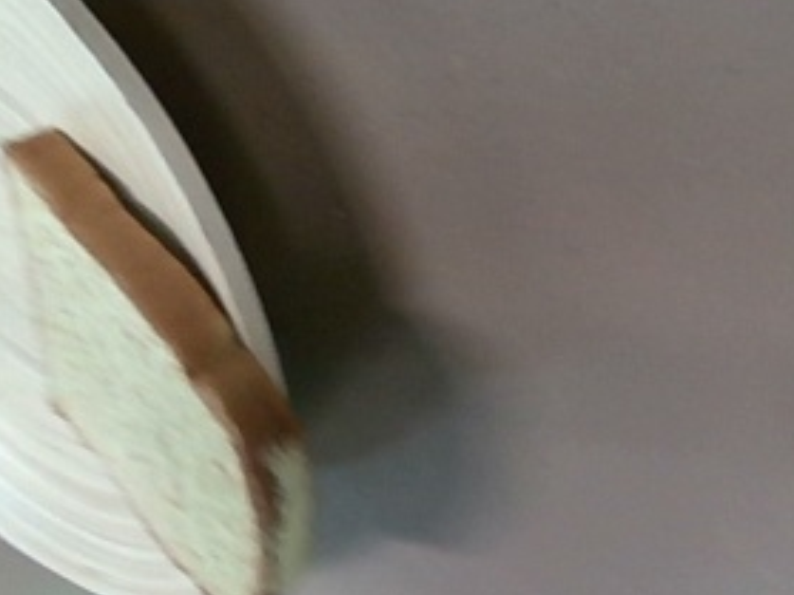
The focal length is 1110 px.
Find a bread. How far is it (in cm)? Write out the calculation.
Pixel: (157, 382)
Endpoints: (15, 193), (298, 568)
Size in the image = sqrt((298 - 15)**2 + (568 - 193)**2) = 470 px
Actual size ~ 14.3 cm
Distance from the camera = focal length * actual size / size in the image = 1110 * 14.3 / 470 = 33.8 cm
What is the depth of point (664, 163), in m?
0.247
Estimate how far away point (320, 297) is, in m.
0.340
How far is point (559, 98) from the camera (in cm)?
25.3
